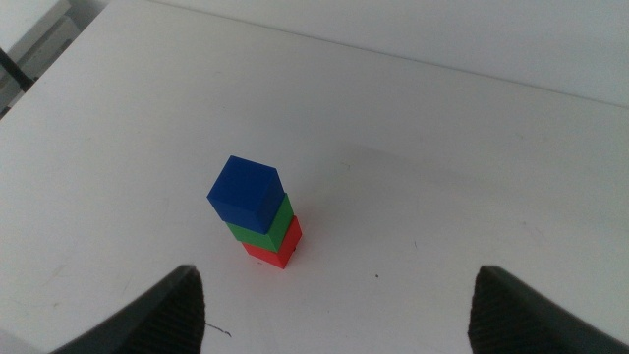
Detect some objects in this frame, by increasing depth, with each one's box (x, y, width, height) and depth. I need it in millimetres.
1. blue cube: [207, 156, 78, 78]; 410 mm
2. green cube: [227, 194, 67, 59]; 454 mm
3. red cube: [243, 216, 59, 52]; 499 mm

